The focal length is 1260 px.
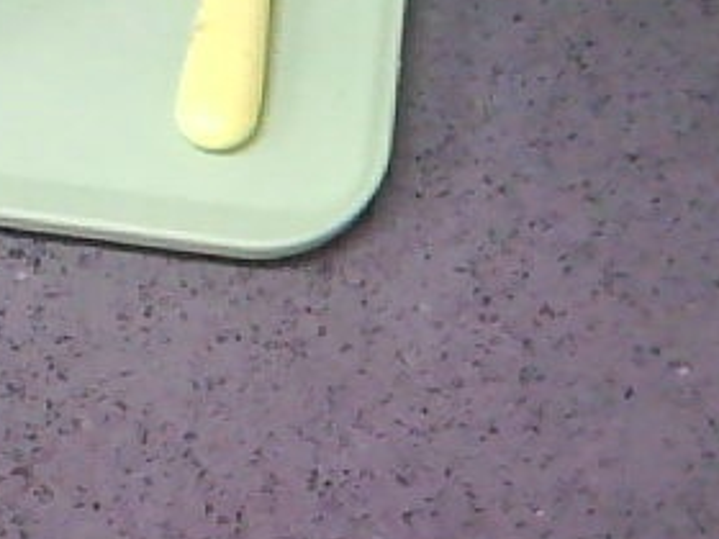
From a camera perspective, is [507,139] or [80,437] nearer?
[80,437]

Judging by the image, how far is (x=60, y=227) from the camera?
31.4 cm

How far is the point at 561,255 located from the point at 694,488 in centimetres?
6.7

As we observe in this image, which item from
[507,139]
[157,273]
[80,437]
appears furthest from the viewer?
[507,139]

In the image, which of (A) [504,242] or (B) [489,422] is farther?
(A) [504,242]

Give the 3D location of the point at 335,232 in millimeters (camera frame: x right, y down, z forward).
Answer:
(-6, -9, 318)

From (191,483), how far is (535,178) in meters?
0.124

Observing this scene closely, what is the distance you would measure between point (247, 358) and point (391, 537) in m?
0.057

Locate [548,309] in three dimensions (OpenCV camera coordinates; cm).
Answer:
(4.7, 1.0, 32.8)

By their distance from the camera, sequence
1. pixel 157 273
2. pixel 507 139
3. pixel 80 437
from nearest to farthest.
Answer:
pixel 80 437 < pixel 157 273 < pixel 507 139

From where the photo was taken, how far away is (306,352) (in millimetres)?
315

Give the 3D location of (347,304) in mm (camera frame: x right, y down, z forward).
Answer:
(-3, 9, 322)

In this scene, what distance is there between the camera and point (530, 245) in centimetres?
33.6

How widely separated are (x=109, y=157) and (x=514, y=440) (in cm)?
12.7

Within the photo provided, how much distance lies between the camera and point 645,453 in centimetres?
31.3

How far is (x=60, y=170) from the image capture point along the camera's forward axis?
329 mm

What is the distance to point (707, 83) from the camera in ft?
1.200

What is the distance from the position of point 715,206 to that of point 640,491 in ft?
0.272

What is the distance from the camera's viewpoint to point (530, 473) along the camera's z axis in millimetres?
307

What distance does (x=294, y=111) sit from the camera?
13.56 inches

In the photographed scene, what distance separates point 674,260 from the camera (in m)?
0.339

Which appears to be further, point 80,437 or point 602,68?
point 602,68

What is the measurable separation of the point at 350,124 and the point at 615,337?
0.088 m
